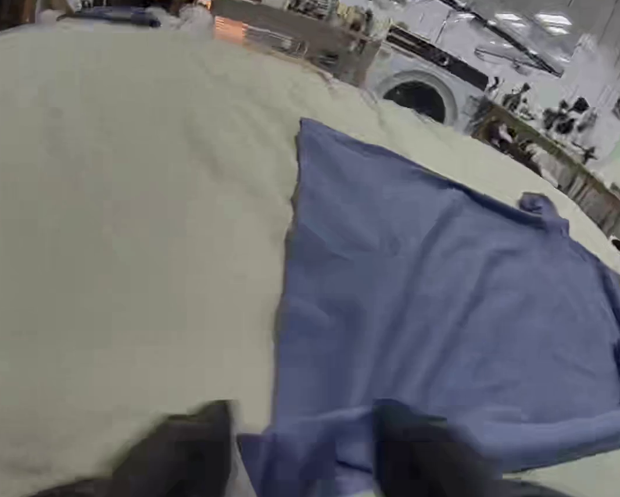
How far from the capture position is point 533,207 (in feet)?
1.851

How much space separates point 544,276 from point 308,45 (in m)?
1.618

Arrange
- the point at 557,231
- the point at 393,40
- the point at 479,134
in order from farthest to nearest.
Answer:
1. the point at 479,134
2. the point at 393,40
3. the point at 557,231

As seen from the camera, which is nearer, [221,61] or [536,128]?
[221,61]

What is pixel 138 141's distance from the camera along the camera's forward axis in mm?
281

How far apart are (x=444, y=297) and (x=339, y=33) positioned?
1.576 metres

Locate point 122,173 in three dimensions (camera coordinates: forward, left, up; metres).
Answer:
(0.240, 0.154, 0.063)

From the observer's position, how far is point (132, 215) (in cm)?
21.4

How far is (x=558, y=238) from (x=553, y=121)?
500.8 centimetres

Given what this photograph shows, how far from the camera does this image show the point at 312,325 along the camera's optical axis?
21.1cm

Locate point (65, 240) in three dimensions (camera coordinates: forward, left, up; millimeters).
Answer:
(177, 158, 6)

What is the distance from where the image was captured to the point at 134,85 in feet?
1.218

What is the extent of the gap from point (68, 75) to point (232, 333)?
1.446 ft

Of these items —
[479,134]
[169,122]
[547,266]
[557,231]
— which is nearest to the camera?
[169,122]

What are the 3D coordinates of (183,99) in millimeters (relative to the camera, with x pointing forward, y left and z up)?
(385, 163, 195)

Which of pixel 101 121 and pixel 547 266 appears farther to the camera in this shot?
pixel 547 266

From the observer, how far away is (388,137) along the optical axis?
1.877 ft

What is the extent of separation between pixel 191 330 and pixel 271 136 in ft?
0.919

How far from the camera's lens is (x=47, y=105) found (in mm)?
271

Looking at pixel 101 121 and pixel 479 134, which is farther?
pixel 479 134

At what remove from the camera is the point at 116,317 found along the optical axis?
16.0 centimetres

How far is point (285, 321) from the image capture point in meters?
0.205

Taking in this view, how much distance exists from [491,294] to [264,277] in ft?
0.780
